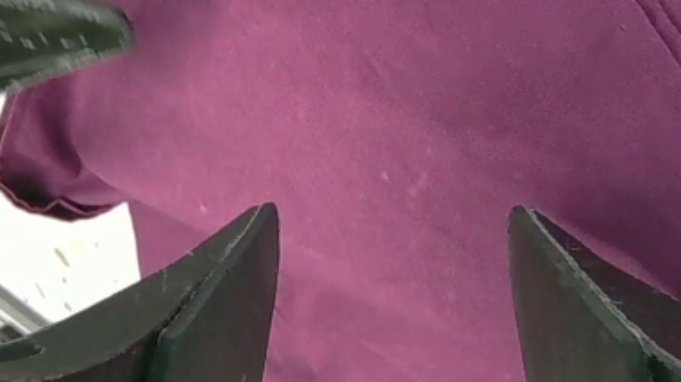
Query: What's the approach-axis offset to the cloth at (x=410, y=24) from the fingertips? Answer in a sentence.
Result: The along-axis distance from the fingertips to the cloth at (x=410, y=24) works out to 5.6 cm.
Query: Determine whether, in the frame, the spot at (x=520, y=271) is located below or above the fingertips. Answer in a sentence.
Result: In the frame, the spot at (x=520, y=271) is below the fingertips.
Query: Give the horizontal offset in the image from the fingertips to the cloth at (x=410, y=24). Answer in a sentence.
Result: In the left-right direction, the cloth at (x=410, y=24) is displaced from the claw by 0.4 cm right.
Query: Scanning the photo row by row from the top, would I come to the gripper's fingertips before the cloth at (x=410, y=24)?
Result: No.
